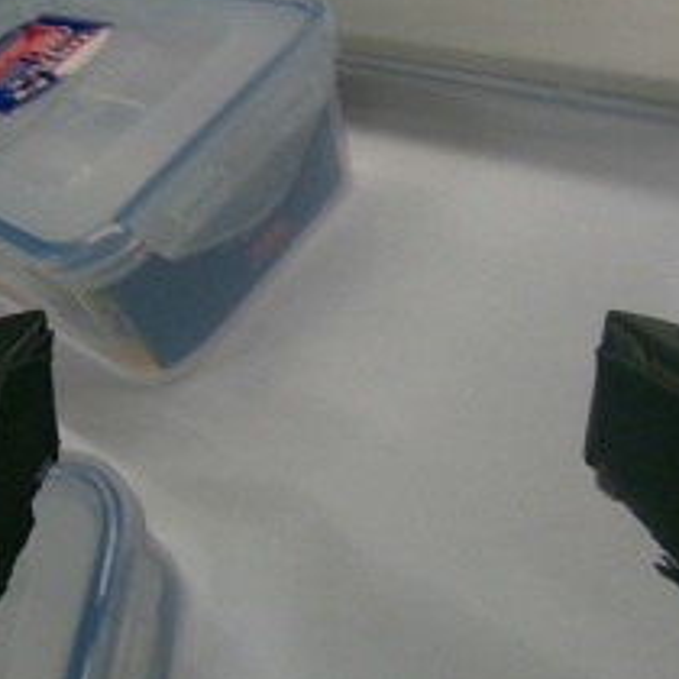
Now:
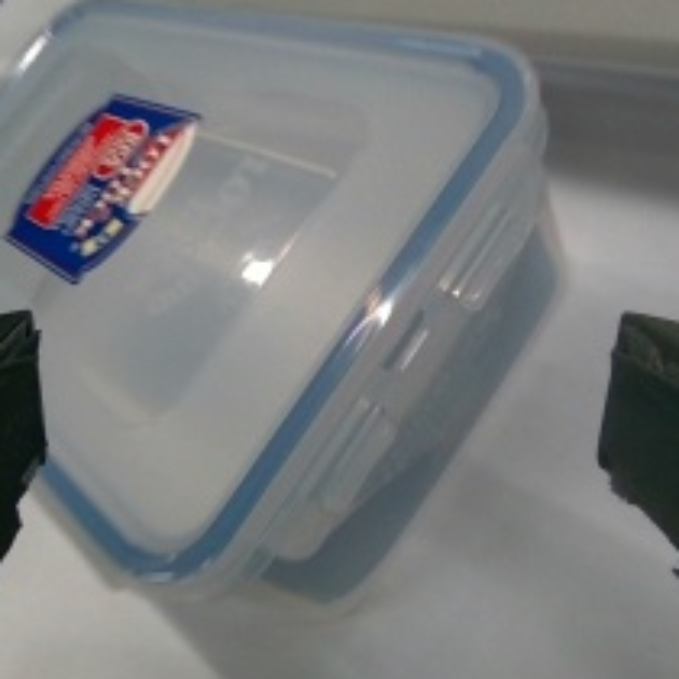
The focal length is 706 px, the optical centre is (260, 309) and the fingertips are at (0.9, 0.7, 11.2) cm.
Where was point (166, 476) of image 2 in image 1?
[71, 202]
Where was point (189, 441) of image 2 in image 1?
[93, 184]
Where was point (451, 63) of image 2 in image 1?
[283, 4]
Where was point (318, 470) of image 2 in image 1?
[180, 201]
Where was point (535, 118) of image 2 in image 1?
[330, 29]
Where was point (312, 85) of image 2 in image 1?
[193, 11]
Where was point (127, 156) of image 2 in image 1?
[53, 46]
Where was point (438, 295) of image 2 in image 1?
[261, 118]
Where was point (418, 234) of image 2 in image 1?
[252, 81]
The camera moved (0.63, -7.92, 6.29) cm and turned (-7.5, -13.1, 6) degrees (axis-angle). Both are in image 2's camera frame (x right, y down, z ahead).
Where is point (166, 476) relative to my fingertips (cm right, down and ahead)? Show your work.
In image 1: (71, 202)
Lens distortion: small
Without the rotation = (71, 202) rotated by (7.5, 13.1, -6) degrees = (219, 122)
Parallax in y = 122 − 476 = -354 px
Pixels from centre = 122 − 309 = -187 px
Depth = (focal length × move down − pixels from centre × move ahead) / parallax = (706 × (-7.92) − (-187) × 6.29) / (-354) = (-5591.52 − (-1176.23)) / (-354) = -4415.29 / (-354) = 12.5 cm
Right of the camera = (x − centre x) × depth / focal length = (166 − 260) × 12.5 / 706 = -1.7 cm
Down from the camera = (y − centre y) × depth / focal length = (476 − 309) × 12.5 / 706 = 3.0 cm
Offset = (right, down, depth) − fingertips = (-1.7, 3.0, 12.5) − (0.9, 0.7, 11.2) = (-2.6, 2.3, 1.3) cm
Between the fingers? no
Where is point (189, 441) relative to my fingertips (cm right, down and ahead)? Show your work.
In image 1: (93, 184)
Lens distortion: small
Without the rotation = (93, 184) rotated by (7.5, 13.1, -6) degrees = (238, 101)
Parallax in y = 101 − 441 = -340 px
Pixels from centre = 101 − 309 = -208 px
Depth = (focal length × move down − pixels from centre × move ahead) / parallax = (706 × (-7.92) − (-208) × 6.29) / (-340) = (-5591.52 − (-1308.32)) / (-340) = -4283.2 / (-340) = 12.6 cm
Right of the camera = (x − centre x) × depth / focal length = (189 − 260) × 12.6 / 706 = -1.3 cm
Down from the camera = (y − centre y) × depth / focal length = (441 − 309) × 12.6 / 706 = 2.4 cm
Offset = (right, down, depth) − fingertips = (-1.3, 2.4, 12.6) − (0.9, 0.7, 11.2) = (-2.2, 1.7, 1.4) cm
Between the fingers? no
